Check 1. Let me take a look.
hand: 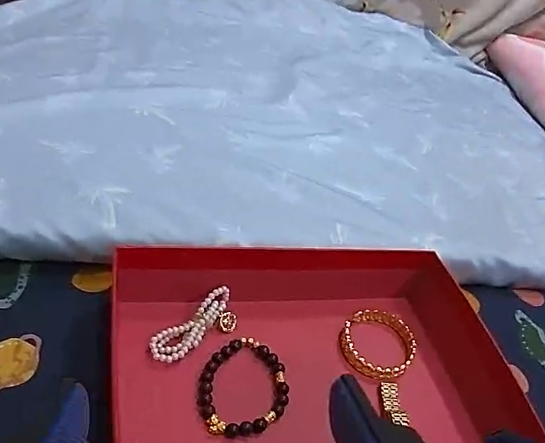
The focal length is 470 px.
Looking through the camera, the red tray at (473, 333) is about 12 inches away.
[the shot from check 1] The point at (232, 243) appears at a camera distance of 13 inches.
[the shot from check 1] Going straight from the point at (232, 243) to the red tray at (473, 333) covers 7 inches.
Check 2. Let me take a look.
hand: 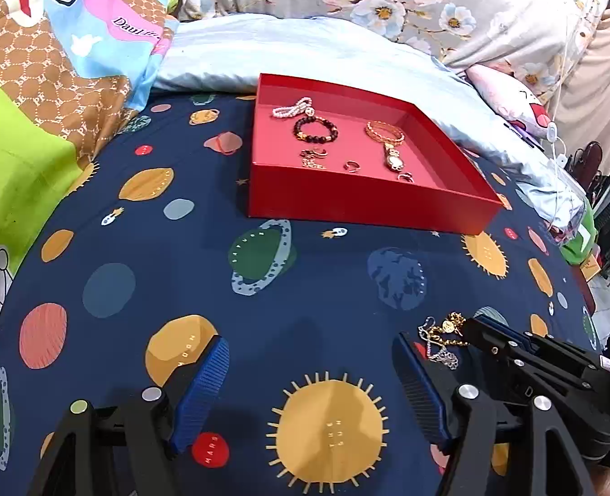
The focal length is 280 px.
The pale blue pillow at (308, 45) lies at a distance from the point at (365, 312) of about 28 inches.
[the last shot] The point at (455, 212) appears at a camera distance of 9 inches.
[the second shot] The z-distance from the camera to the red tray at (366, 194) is 8 inches.
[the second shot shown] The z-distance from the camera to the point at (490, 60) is 32 inches.
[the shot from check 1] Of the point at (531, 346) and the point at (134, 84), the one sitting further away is the point at (134, 84).
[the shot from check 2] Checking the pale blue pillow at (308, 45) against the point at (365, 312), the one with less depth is the point at (365, 312).
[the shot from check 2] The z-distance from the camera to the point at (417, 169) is 13 inches.
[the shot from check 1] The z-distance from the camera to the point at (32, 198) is 12 inches.
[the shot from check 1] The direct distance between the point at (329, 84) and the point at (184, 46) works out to 9 inches.
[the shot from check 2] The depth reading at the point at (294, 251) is 8 inches.
